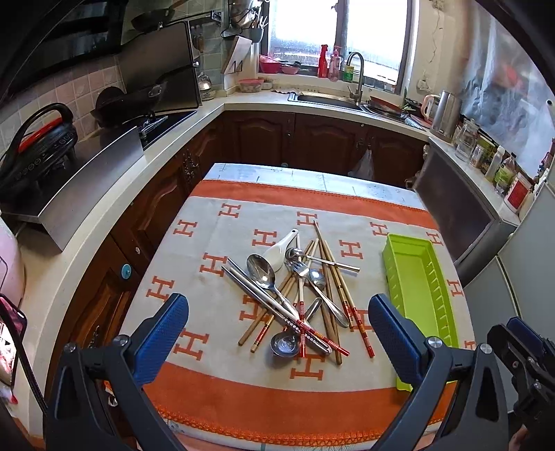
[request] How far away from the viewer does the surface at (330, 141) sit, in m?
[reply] Maybe 0.977 m.
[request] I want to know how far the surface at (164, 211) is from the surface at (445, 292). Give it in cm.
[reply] About 74.0 cm apart.
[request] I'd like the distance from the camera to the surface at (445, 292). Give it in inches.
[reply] Looks like 11.6 in.
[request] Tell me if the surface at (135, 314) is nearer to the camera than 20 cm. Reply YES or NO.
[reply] NO
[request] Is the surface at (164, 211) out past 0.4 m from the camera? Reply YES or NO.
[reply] YES
